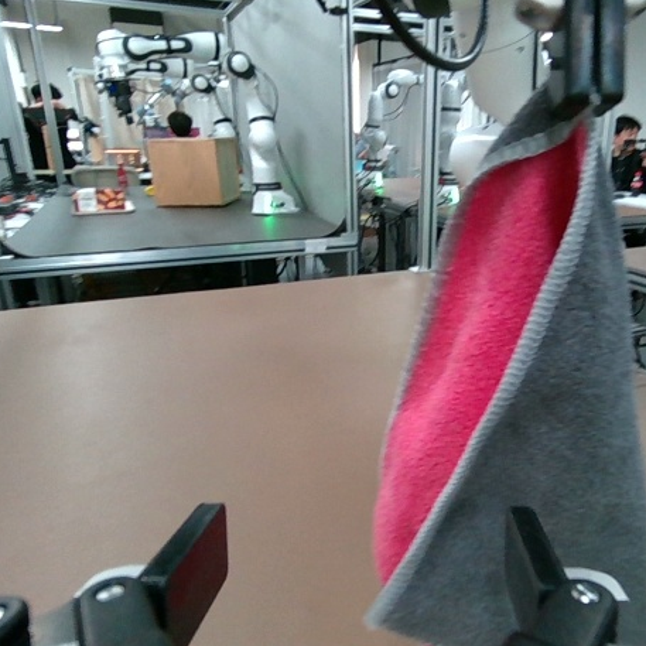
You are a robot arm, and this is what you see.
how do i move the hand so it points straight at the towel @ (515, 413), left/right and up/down right by 49 millimeters; up by 27 millimeters
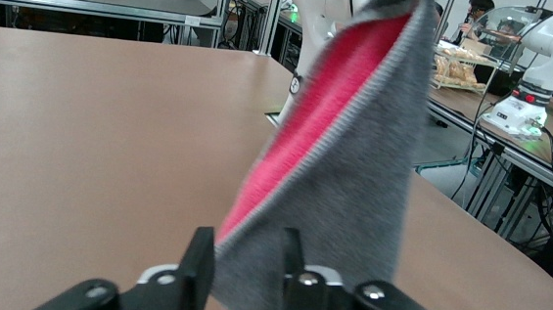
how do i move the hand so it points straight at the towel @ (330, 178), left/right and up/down right by 36 millimeters; up by 30 millimeters
